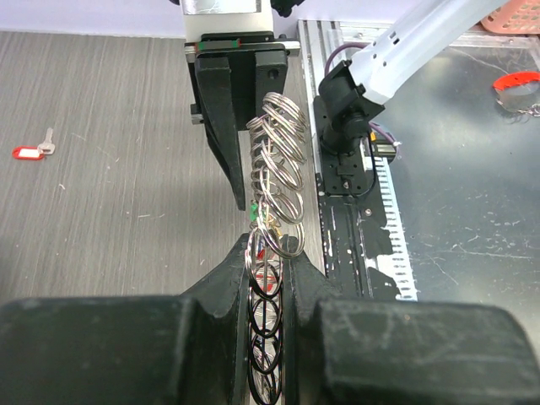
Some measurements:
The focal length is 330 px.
The photo places point x=433, y=275 at a depth of 19.4 inches.
Along the camera's viewing axis, point x=180, y=74 is 24.2 inches out.
The camera sees point x=160, y=164 at a depth of 21.0 inches.
The distance between the lens and point x=104, y=274 is 18.0 inches.
The camera depth at point x=167, y=267 is 18.4 inches.
